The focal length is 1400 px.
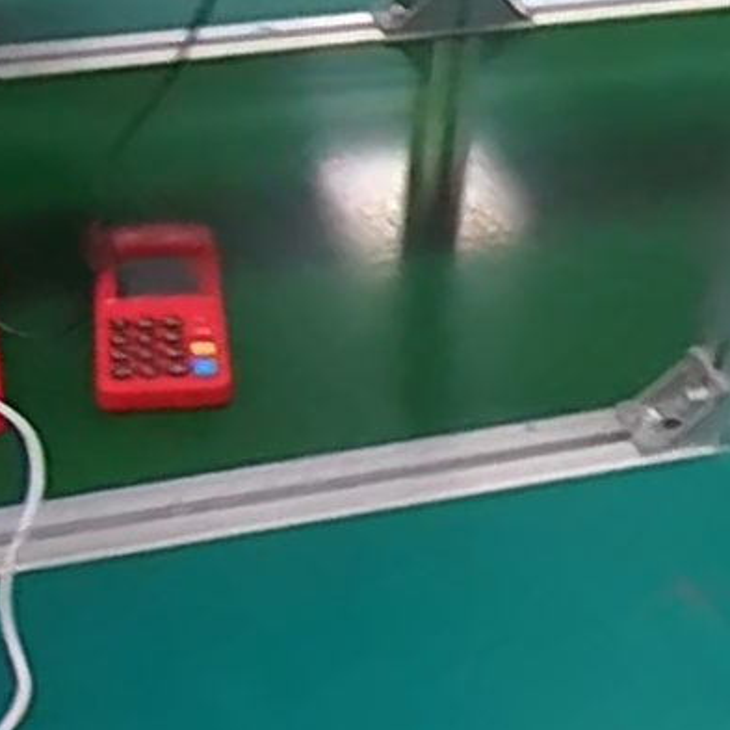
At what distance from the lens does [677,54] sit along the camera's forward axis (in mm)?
1095

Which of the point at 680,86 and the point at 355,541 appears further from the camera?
the point at 680,86

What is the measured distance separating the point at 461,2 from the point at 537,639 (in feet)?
1.796

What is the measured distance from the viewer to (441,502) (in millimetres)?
688

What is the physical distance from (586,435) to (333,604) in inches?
6.98

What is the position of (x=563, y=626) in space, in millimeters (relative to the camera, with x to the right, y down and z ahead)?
(93, 123, 657)

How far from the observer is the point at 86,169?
964 mm

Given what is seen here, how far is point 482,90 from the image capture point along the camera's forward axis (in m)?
1.078

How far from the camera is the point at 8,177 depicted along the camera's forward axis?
939mm

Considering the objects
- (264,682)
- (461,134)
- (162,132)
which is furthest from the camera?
(461,134)

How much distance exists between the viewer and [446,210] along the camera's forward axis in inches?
44.85

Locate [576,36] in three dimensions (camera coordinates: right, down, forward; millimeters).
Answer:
(159, -248, 1076)

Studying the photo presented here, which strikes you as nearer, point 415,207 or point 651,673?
point 651,673

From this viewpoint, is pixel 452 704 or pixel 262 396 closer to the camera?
pixel 452 704

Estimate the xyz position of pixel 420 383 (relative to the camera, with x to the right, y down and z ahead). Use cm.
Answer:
(4.2, 1.4, 107.3)

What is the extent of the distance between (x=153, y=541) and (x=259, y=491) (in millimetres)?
58

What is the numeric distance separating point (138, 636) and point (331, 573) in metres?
0.097

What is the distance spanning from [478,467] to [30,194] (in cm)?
41.3

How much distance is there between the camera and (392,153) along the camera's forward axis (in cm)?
109.7

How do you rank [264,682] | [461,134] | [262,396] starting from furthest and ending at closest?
[461,134] → [262,396] → [264,682]

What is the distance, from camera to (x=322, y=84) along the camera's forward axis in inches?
40.44

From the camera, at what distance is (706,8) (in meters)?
1.071

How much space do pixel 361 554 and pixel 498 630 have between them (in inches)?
2.88
